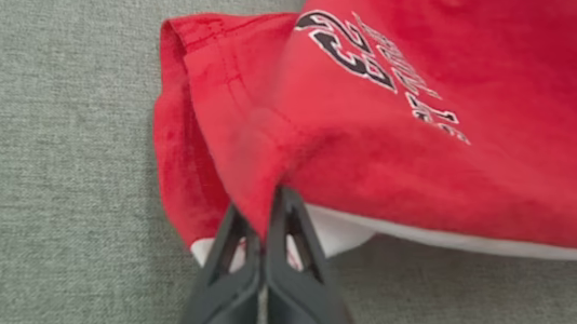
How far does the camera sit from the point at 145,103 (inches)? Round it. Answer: 7 inches
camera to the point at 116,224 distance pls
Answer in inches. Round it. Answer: 6 inches
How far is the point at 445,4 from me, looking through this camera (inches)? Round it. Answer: 9 inches
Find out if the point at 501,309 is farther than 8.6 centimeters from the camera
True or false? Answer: true
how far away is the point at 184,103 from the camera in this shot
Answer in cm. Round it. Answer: 18 centimeters
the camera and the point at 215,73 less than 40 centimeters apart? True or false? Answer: true
